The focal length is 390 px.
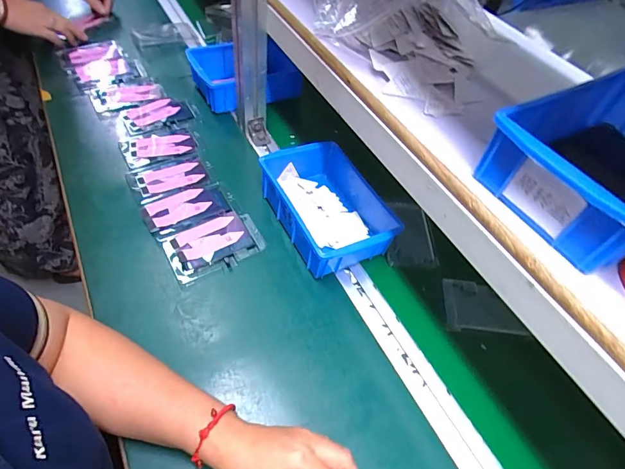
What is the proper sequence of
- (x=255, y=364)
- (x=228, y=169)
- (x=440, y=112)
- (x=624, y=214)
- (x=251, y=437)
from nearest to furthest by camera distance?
(x=624, y=214) < (x=251, y=437) < (x=440, y=112) < (x=255, y=364) < (x=228, y=169)

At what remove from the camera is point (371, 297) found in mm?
529

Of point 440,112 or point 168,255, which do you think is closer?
point 440,112

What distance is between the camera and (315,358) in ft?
1.502

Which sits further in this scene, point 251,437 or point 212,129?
point 212,129

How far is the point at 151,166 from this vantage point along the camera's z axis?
612 millimetres

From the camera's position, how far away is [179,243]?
20.94 inches

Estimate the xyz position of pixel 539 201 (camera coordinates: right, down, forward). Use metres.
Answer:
(0.175, -0.025, 0.299)

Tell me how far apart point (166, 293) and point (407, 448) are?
335 mm

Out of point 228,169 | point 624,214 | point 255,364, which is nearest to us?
point 624,214

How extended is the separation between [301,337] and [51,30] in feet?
2.565

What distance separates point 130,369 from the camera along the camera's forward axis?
1.248ft

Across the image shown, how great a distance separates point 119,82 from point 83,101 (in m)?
0.076

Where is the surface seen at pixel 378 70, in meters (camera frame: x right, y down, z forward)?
(0.072, -0.177, 0.419)

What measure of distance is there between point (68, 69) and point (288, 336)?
2.252 feet

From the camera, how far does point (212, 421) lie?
0.359 m

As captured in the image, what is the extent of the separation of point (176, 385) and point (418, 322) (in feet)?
1.039

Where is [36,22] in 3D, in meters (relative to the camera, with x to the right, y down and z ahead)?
(-0.539, -0.412, 0.756)

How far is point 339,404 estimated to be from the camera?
1.405 ft

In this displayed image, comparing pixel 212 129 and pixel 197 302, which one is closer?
pixel 197 302

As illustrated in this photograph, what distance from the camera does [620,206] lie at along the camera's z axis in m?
0.248

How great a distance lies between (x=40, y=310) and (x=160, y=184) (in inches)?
11.16
